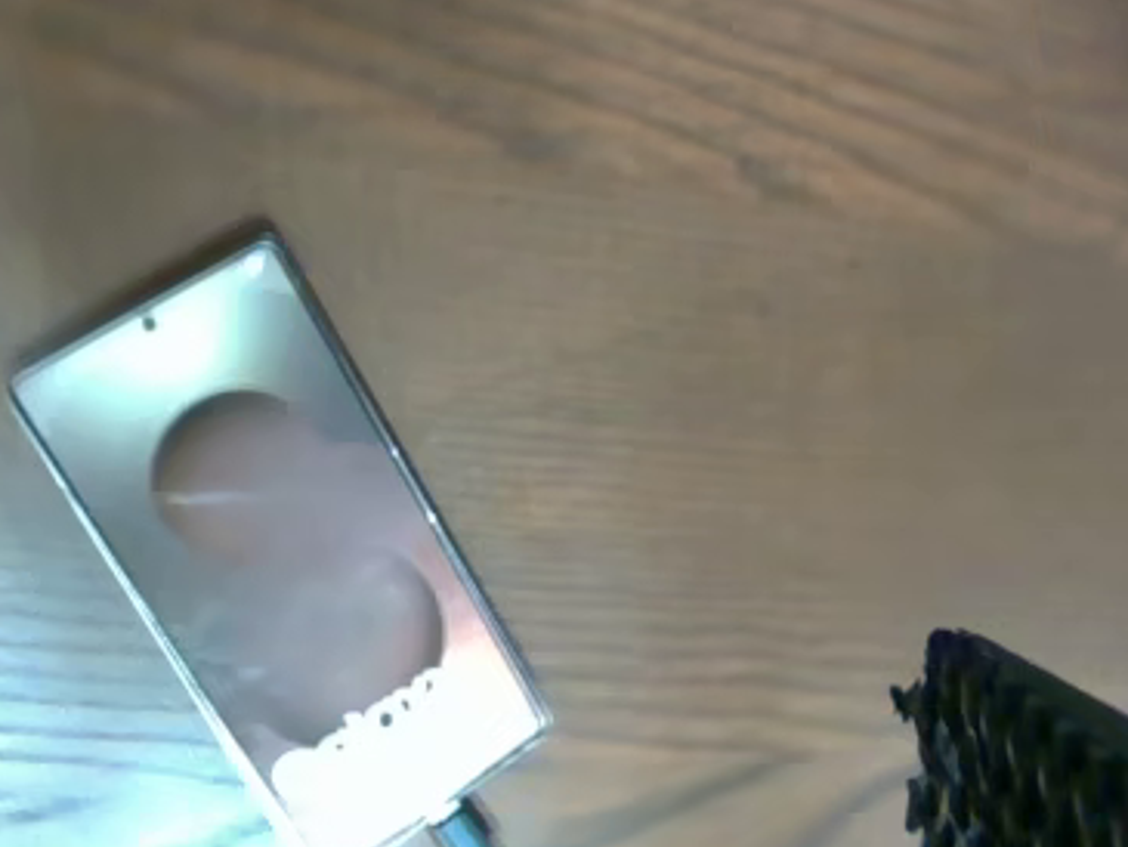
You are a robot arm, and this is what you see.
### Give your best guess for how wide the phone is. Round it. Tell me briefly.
The phone: about 0.08 meters.

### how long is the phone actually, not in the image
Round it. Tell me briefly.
Estimated 0.17 meters.

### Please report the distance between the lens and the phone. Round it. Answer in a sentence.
It's 0.26 meters away.

